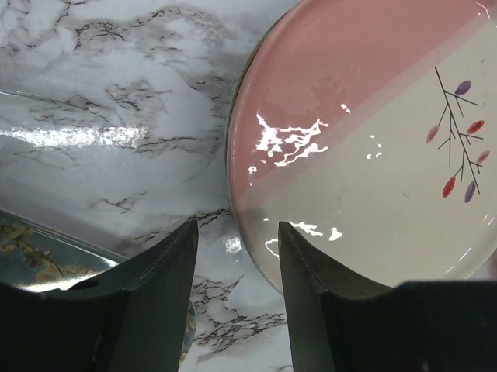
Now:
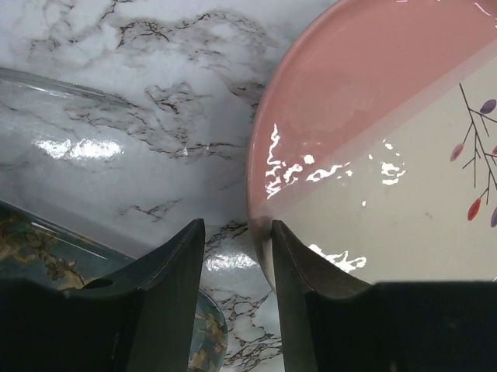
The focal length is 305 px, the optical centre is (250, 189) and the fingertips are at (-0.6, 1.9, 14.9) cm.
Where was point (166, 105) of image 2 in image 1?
[126, 102]
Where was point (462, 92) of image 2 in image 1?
[437, 75]
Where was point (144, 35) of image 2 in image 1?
[99, 35]
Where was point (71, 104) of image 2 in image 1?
[35, 106]
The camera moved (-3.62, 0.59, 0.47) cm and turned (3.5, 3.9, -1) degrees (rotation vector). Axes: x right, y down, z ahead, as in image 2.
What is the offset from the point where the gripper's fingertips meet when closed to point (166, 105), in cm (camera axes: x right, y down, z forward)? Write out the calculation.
Match in image 1: (126, 102)
Lens distortion: small
Without the rotation = (126, 102) rotated by (-3.5, -3.9, 1) degrees = (105, 117)
Disparity in x = 105 - 166 = -61 px
Pixels from centre = 105 - 250 = -145 px
Depth = (focal length * move right - pixels from centre * move ahead) / disparity = (305 * (-3.62) - (-145) * 0.47) / (-61) = (-1104.1 - (-68.15)) / (-61) = -1035.95 / (-61) = 17.0 cm
Right of the camera = (x - centre x) * depth / focal length = (166 - 250) * 17.0 / 305 = -4.7 cm
Down from the camera = (y - centre y) * depth / focal length = (105 - 189) * 17.0 / 305 = -4.7 cm
Offset = (right, down, depth) - fingertips = (-4.7, -4.7, 17.0) - (-0.6, 1.9, 14.9) = (-4.1, -6.6, 2.1) cm
Would the fingertips close on that exact spot? no
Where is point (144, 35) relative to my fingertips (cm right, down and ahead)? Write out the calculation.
Match in image 1: (99, 35)
Lens distortion: small
Without the rotation = (99, 35) rotated by (-3.5, -3.9, 1) degrees = (80, 50)
Disparity in x = 80 - 144 = -64 px
Pixels from centre = 80 - 250 = -170 px
Depth = (focal length * move right - pixels from centre * move ahead) / disparity = (305 * (-3.62) - (-170) * 0.47) / (-64) = (-1104.1 - (-79.9)) / (-64) = -1024.2 / (-64) = 16.0 cm
Right of the camera: about -5.6 cm
Down from the camera: about -8.3 cm
Offset = (right, down, depth) - fingertips = (-5.6, -8.3, 16.0) - (-0.6, 1.9, 14.9) = (-5.0, -10.2, 1.1) cm
Would the fingertips close on that exact spot? no
